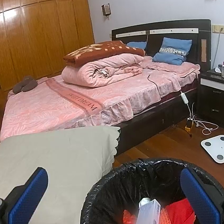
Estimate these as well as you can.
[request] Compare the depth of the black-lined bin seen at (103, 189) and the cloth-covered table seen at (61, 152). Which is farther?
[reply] It would be the cloth-covered table.
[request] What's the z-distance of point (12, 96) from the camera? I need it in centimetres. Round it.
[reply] I'd estimate 177 centimetres.
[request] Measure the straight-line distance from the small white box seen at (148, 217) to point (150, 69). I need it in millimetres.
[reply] Looks like 1528 millimetres.
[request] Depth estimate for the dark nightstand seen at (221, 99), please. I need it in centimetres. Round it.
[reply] 122 centimetres, roughly.
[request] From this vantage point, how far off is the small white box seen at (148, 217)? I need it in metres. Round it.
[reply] About 0.34 metres from the camera.
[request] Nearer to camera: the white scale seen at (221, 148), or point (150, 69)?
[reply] the white scale seen at (221, 148)
